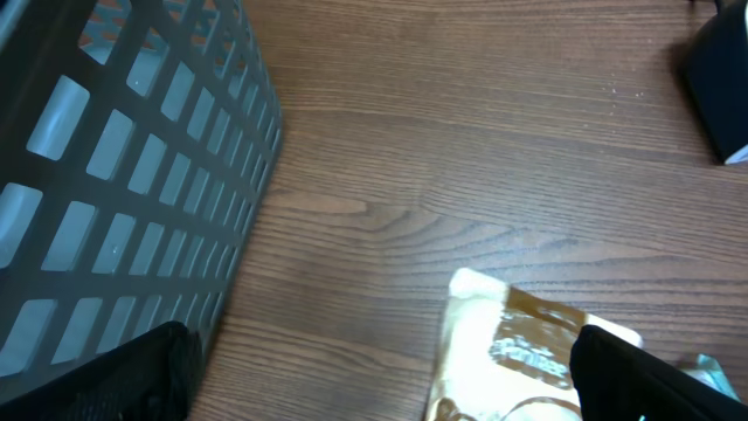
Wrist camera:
Which is the closer one to the gripper tips, the grey lattice basket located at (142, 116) or the brown snack pouch? Answer in a sentence. It's the grey lattice basket that's closer.
